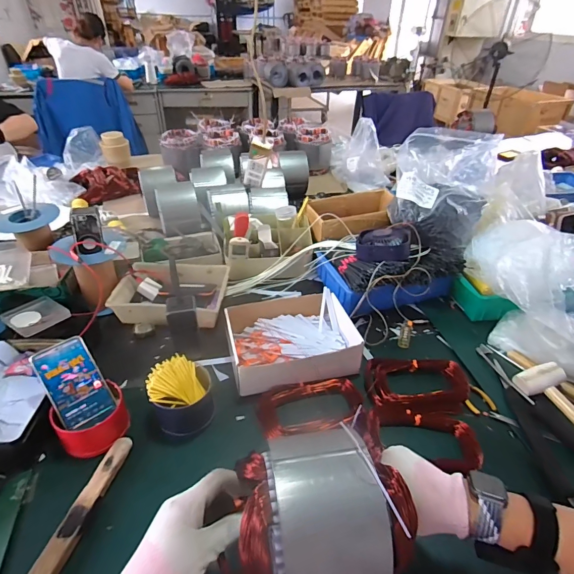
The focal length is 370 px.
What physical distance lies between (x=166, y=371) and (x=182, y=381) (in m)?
0.032

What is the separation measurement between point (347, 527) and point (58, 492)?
1.520 ft

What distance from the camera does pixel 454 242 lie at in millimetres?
892

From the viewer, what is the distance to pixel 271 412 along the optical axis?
0.629 metres

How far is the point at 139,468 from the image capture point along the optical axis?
0.572 metres

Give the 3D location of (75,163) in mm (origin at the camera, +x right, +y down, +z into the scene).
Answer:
(-846, -496, 1482)

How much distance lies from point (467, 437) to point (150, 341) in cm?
64.7

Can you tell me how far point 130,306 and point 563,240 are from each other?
881mm

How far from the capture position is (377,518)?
1.130 feet

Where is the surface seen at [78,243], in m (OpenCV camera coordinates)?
(-0.448, -0.093, 0.797)

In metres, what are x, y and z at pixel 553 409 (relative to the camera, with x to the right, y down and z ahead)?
(0.474, 0.218, 0.659)

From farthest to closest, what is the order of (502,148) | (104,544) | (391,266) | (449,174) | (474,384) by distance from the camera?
(502,148) > (449,174) > (391,266) > (474,384) > (104,544)

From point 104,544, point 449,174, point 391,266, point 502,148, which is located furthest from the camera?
point 502,148

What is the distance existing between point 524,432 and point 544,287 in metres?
0.273

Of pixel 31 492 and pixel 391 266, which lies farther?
pixel 391 266

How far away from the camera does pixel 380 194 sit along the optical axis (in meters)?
1.144

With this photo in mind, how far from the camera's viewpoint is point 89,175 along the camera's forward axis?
138.3 centimetres

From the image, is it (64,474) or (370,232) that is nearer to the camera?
(64,474)

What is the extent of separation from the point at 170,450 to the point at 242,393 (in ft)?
0.480

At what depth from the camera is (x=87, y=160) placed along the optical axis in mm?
1523

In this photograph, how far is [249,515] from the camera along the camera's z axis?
350 mm

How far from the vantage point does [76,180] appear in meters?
1.378

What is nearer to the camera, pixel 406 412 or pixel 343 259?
pixel 406 412
